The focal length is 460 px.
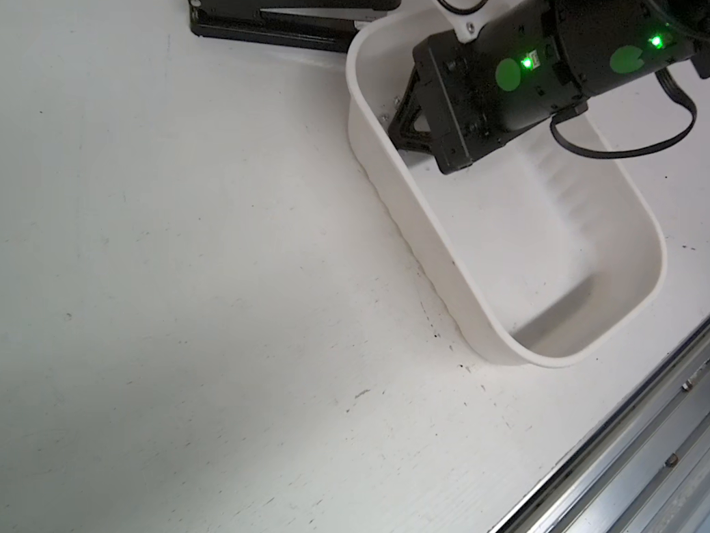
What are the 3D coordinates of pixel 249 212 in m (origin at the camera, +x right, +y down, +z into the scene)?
(-0.067, -0.032, 0.325)

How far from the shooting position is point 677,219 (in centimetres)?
39.3

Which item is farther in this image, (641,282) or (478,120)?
(641,282)

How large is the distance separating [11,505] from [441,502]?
229mm

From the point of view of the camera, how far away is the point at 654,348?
0.34 metres

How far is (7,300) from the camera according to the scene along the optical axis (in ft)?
0.94

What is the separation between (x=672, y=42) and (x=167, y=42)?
1.044ft

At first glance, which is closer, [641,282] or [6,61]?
[641,282]

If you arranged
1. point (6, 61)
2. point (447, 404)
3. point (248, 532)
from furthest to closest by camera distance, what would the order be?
point (6, 61) → point (447, 404) → point (248, 532)

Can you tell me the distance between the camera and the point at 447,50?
0.874 ft

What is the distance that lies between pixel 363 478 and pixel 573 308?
201mm

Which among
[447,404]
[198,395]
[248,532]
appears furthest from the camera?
[447,404]

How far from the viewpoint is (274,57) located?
369 mm

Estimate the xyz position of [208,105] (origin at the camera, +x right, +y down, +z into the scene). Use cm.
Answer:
(-9.6, -10.2, 34.7)

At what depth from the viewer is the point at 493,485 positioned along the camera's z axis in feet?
0.95

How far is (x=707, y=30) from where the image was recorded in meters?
0.17

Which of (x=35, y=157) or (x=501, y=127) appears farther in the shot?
(x=35, y=157)

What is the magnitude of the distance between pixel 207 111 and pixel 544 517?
1.137 feet

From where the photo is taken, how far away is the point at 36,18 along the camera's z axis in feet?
1.14

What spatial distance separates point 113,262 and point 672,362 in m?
0.42

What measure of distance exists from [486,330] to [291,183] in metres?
0.17

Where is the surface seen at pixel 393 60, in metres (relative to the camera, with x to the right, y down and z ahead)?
(0.030, -0.134, 0.335)

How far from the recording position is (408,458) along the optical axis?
0.29m
